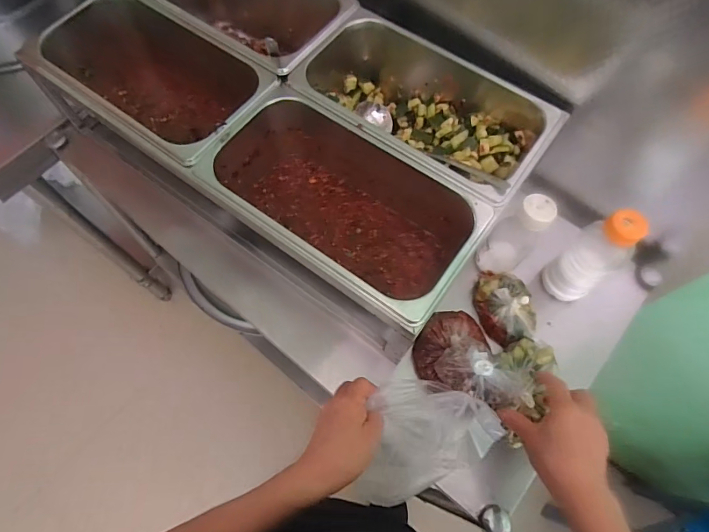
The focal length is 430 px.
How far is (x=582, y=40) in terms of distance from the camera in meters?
0.69

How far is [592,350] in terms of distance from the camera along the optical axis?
1.922ft

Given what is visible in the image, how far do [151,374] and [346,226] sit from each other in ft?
3.71

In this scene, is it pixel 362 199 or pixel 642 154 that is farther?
pixel 642 154

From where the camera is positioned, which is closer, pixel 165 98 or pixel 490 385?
pixel 490 385

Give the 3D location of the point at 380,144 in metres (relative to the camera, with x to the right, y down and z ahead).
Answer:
(0.031, -0.147, 0.534)

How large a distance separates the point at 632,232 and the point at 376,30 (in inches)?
16.46

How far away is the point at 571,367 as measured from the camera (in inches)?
23.17

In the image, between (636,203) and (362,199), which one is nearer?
(362,199)

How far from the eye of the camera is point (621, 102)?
0.68m

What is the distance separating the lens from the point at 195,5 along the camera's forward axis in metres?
0.77

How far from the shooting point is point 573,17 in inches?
27.16

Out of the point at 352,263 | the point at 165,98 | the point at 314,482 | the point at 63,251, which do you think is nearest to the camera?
the point at 314,482

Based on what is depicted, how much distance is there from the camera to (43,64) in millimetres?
550

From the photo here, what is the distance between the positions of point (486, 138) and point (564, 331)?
291 mm

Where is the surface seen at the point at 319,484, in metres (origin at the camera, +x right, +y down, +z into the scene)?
(-0.032, 0.200, 0.385)

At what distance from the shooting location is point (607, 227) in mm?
491

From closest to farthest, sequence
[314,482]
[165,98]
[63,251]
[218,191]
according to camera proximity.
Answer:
[314,482]
[218,191]
[165,98]
[63,251]

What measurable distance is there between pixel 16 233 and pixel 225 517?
1.21 m

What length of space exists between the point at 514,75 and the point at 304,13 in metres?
0.33

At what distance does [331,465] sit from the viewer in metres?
0.40

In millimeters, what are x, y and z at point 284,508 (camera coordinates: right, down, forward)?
(-61, 211, 366)

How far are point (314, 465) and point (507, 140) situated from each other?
0.47 m
